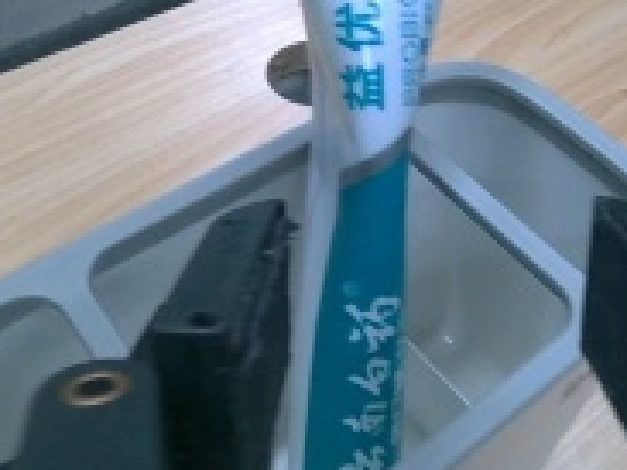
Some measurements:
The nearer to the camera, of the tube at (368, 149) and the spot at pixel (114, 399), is the spot at pixel (114, 399).
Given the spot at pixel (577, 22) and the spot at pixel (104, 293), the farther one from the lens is the spot at pixel (577, 22).
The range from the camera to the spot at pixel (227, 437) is 74mm.
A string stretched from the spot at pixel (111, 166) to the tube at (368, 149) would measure 219mm.
